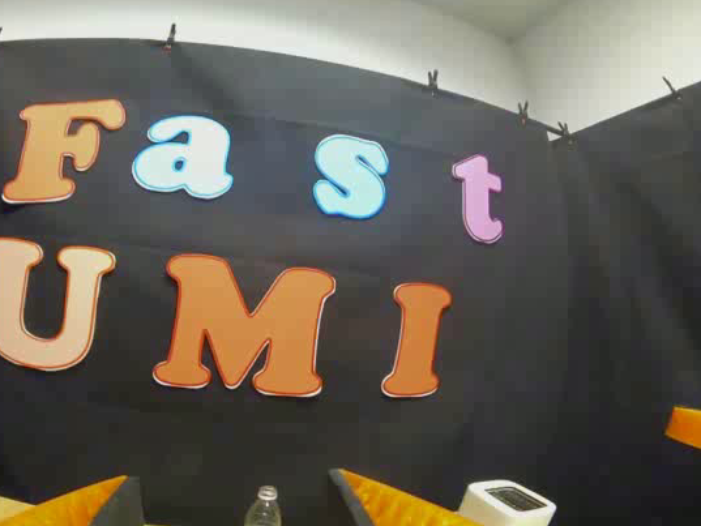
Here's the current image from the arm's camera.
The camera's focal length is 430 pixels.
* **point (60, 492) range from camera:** 64.9 cm
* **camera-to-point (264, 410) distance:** 81.1 cm
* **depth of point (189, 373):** 76.8 cm
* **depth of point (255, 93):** 85.5 cm
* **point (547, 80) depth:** 153.2 cm
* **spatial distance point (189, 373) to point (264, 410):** 18.1 cm
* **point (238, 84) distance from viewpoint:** 84.4 cm
